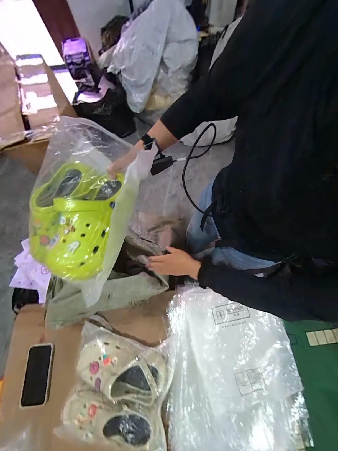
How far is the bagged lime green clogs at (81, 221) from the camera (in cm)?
33.9
